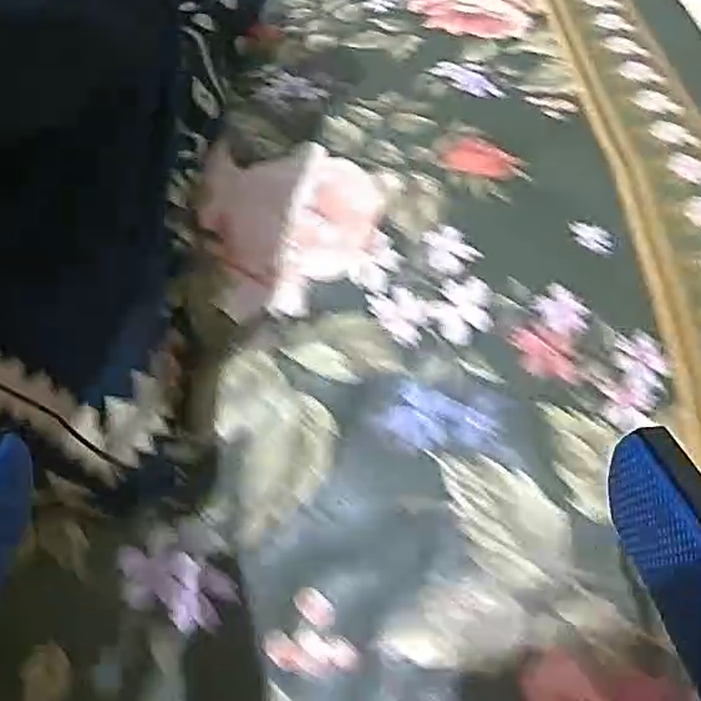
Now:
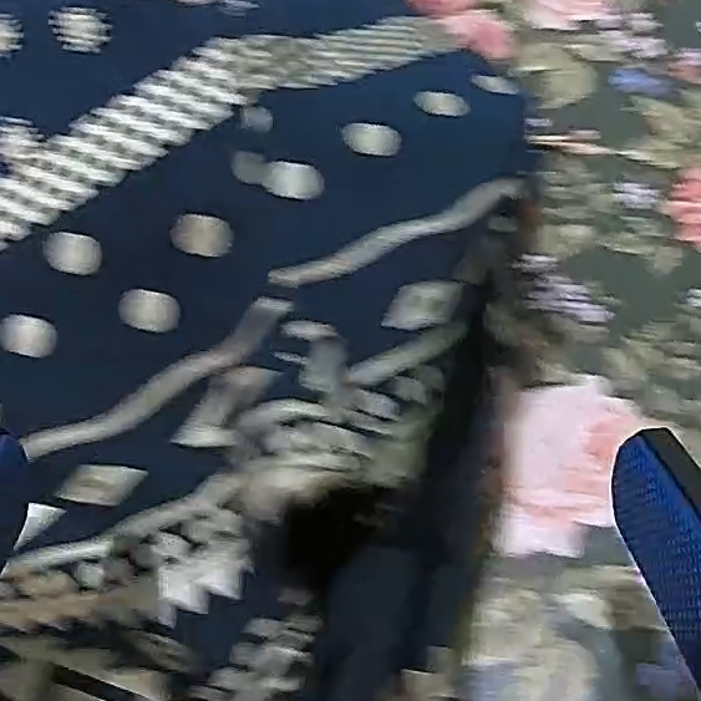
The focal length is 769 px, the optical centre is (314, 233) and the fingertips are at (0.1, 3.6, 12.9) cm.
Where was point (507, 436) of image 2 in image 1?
[228, 212]
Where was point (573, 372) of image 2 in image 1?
[293, 143]
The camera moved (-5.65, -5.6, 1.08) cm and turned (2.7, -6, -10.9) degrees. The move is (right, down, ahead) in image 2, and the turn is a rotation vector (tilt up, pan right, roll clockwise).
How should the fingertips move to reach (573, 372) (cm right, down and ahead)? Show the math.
Match in image 1: (293, 143)
Lens distortion: large, but it has little effect on this depth
Corrected for the turn = (293, 143) rotated by (-2.7, 6, 10.9) degrees = (387, 184)
Shift in y = 184 - 372 = -188 px
Pixels from centre = 184 - 233 = -49 px
Depth = (focal length * move down - pixels from centre * move ahead) / shift = (769 * (-5.6) - (-49) * 1.08) / (-188) = (-4306.4 - (-52.92)) / (-188) = -4253.48 / (-188) = 22.6 cm
Right of the camera ≈ 8.1 cm
Down from the camera ≈ 4.3 cm
From the fingertips = (right, down, depth) - fingertips = (8.1, 4.3, 22.6) - (0.1, 3.6, 12.9) = (8.0, 0.7, 9.7) cm
Between the fingers? no
